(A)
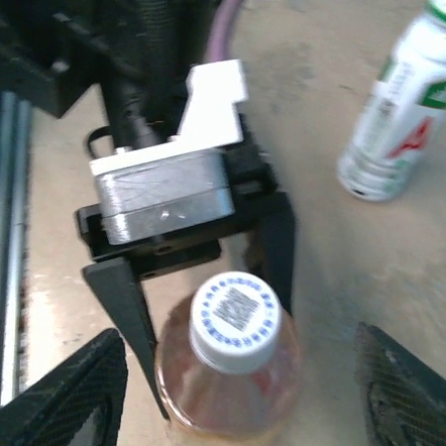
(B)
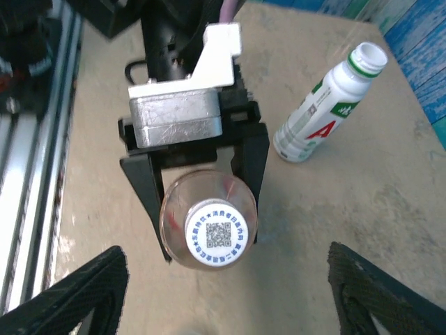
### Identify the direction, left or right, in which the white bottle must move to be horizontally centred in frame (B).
left

